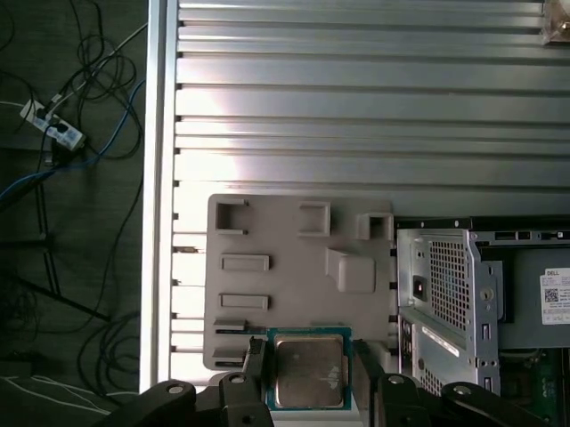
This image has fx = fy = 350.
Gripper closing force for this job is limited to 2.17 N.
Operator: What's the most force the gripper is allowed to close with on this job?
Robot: 2.17 N
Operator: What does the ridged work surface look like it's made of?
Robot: It looks like it is made of silvery metal, probably aluminium.
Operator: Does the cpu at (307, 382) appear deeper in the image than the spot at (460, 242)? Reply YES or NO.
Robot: NO
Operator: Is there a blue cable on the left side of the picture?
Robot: Yes, there is.
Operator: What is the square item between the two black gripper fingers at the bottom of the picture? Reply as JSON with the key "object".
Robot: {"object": "cpu"}
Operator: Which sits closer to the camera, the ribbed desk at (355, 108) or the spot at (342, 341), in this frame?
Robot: It looks like the spot at (342, 341) is nearer.
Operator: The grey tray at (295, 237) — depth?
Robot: Maybe 41.9 centimetres.
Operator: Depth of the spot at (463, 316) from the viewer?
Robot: Maybe 29.0 centimetres.
